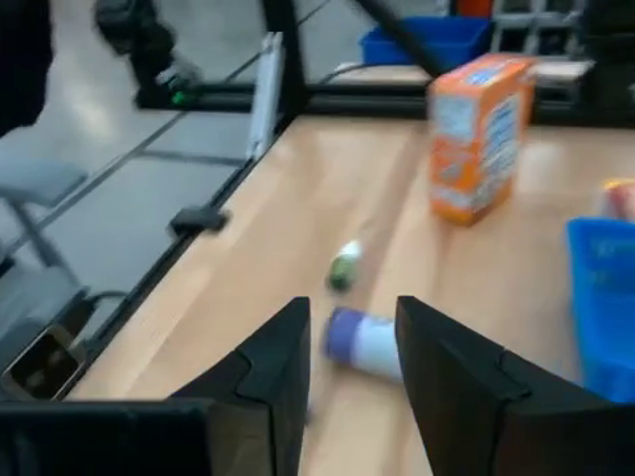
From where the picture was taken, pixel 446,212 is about 37 centimeters away.
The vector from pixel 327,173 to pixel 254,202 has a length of 9 centimeters.
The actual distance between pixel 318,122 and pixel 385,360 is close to 38 centimeters.
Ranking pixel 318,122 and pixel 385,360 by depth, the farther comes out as pixel 318,122.
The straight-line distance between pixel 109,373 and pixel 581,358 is 31 centimeters.
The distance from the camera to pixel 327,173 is 46 centimeters.
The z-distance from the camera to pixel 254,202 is 44 centimeters.
